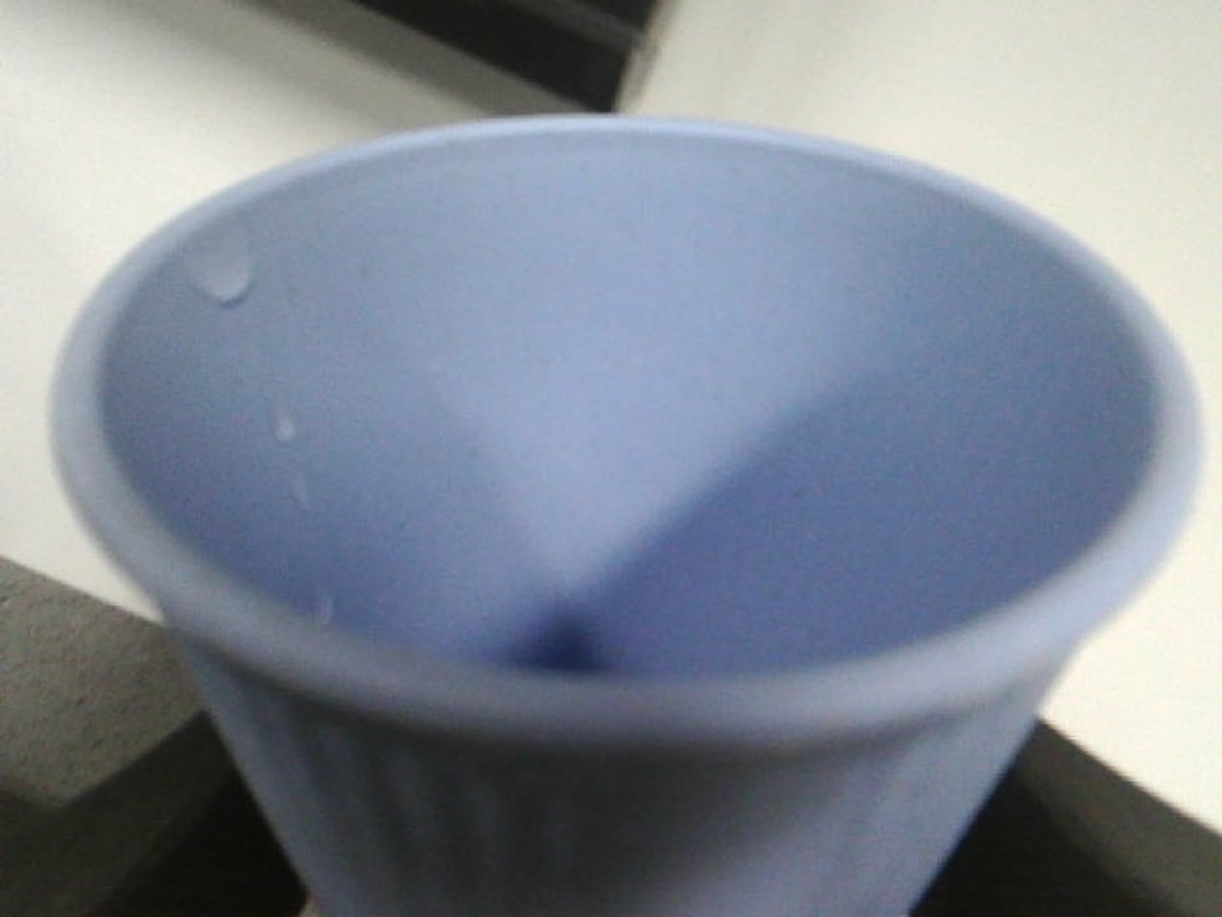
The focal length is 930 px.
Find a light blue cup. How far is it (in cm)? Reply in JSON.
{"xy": [625, 511], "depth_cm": 13.6}
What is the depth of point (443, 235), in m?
0.110
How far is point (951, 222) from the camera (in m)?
0.103
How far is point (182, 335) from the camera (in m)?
0.087
